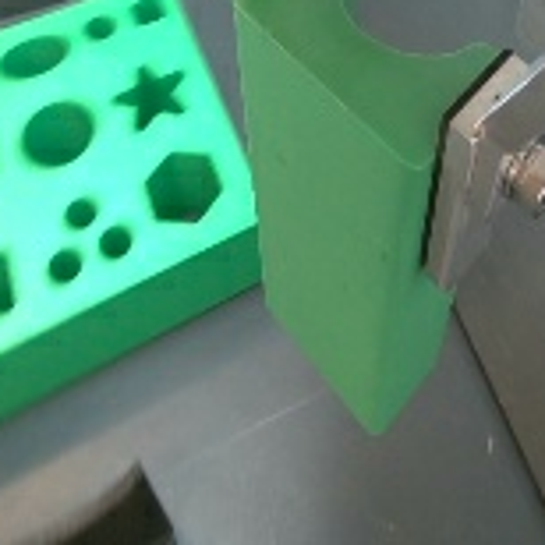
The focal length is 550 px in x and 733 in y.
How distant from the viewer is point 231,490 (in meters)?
0.336

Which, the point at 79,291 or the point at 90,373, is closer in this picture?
the point at 79,291

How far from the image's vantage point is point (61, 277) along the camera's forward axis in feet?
1.208

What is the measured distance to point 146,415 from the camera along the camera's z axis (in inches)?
14.26

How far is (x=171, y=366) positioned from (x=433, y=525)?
183 millimetres

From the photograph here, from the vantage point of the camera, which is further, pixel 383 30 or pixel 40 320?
pixel 383 30

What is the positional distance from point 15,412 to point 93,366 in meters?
0.051

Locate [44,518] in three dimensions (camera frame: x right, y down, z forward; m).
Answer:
(-0.132, 0.108, 0.339)

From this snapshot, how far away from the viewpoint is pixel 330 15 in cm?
12.7

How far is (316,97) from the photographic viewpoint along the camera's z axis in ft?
0.399

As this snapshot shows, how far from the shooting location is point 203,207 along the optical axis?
425 mm

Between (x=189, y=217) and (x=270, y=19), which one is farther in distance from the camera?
(x=189, y=217)

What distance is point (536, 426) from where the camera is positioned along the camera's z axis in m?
0.319

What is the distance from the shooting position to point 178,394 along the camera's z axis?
0.367 metres

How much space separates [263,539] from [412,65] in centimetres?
25.6

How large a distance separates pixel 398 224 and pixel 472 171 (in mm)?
20

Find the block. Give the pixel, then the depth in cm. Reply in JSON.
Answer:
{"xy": [345, 253], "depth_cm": 14.1}

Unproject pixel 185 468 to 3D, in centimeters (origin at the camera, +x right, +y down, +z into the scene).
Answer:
(-5.2, 9.0, 34.5)
